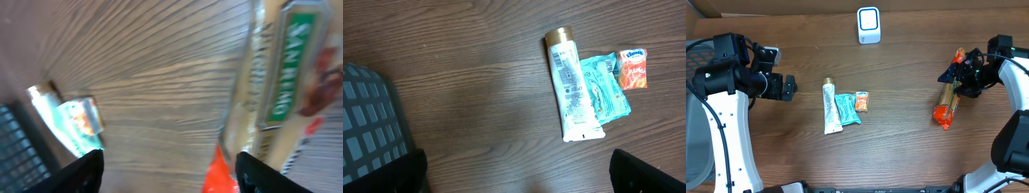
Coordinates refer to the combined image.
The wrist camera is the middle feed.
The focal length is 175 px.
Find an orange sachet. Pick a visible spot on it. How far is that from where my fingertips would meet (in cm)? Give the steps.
Where the fingertips would meet: at (513, 158), depth ≈ 9.5 cm
Orange sachet: at (633, 68), depth ≈ 31.0 cm
Forward = object depth - fingertip depth = 31.0 - 9.5 = 21.5 cm
Right of the fingertips ≈ 21.3 cm
Down from the fingertips ≈ -8.5 cm
Straight-line distance = sqrt(forward^2 + right^2 + down^2) = sqrt(21.5^2 + 21.3^2 + (-8.5)^2) = 31.4 cm
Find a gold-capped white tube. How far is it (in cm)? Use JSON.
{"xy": [571, 91], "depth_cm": 31.0}
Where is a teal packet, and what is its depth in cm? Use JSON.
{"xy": [605, 91], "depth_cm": 31.8}
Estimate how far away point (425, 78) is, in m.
0.337
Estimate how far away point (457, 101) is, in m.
0.342
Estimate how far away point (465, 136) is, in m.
0.348
